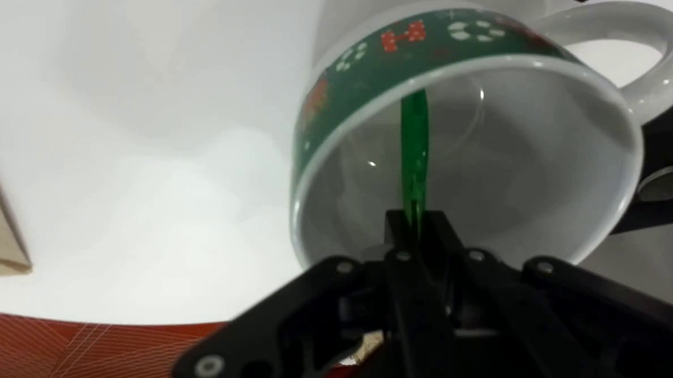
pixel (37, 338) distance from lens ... 834 millimeters
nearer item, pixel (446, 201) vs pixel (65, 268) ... pixel (446, 201)
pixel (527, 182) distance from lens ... 192 millimeters
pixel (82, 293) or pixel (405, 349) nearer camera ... pixel (405, 349)
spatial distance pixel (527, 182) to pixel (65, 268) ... 286 millimeters
